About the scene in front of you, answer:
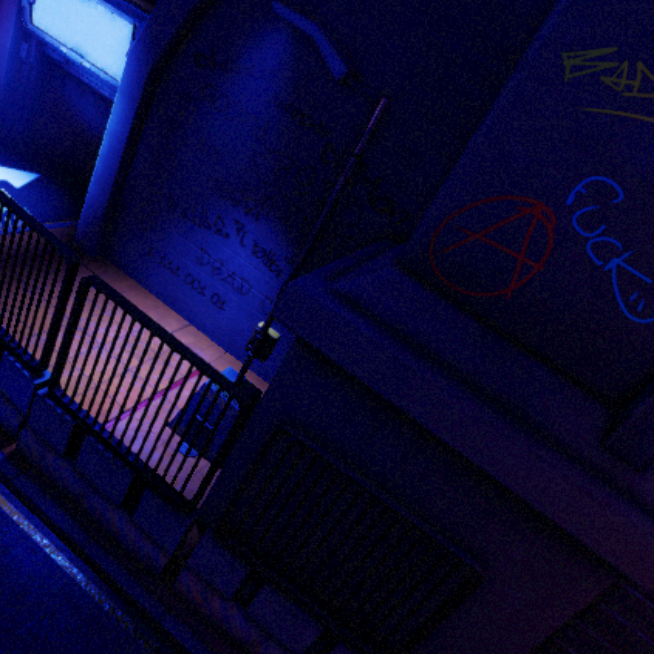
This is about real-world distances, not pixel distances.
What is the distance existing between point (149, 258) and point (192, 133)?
2.82 meters

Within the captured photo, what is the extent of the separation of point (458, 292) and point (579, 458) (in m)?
1.88

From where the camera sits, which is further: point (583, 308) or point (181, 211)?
point (181, 211)

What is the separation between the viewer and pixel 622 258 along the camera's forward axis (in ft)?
14.4

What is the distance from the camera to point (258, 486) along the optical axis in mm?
6317

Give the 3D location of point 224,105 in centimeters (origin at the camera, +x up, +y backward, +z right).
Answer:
(401, -865, -184)

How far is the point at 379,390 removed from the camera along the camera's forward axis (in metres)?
4.93

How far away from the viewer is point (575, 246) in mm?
4497

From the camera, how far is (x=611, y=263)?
4.43 meters

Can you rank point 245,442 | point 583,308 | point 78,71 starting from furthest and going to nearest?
point 78,71, point 245,442, point 583,308

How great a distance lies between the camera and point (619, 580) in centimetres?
486

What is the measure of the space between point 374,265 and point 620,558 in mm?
3541

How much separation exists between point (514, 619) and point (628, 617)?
1.14m

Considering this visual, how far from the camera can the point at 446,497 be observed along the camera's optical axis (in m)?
5.31

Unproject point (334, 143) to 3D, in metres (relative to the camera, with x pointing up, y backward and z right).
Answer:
(3.10, -8.07, 0.13)

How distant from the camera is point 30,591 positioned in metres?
5.61

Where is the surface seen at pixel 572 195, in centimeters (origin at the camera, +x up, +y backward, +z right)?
(120, -438, 221)

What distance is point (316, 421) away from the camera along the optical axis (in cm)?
569

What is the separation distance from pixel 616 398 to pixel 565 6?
3.52m

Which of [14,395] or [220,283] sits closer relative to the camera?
[14,395]

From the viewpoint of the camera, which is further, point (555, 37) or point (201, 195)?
point (201, 195)

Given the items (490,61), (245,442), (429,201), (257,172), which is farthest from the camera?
(257,172)

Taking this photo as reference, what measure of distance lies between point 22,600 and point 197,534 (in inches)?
79.7
